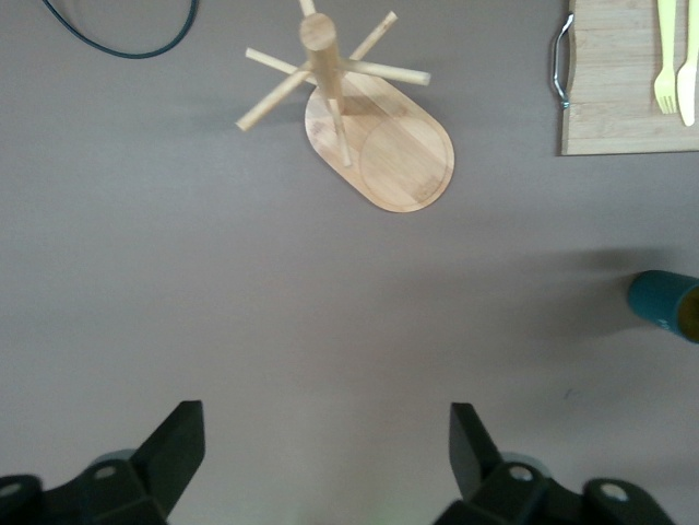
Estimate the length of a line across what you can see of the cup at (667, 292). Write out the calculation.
Real size ≈ 7.8 cm
Opposite edges: (661, 327), (672, 272)
Apparent size = sqrt((672 - 661)^2 + (327 - 272)^2) = 56 px
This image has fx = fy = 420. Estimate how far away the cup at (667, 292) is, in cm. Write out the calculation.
Distance from the camera = focal length * real size / apparent size = 420 * 7.8 / 56 = 58.5 cm
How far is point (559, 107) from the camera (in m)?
0.573
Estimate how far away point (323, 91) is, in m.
0.420
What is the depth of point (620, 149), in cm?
57.0
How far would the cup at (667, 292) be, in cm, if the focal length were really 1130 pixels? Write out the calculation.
Distance from the camera = focal length * real size / apparent size = 1130 * 7.8 / 56 = 157.4 cm
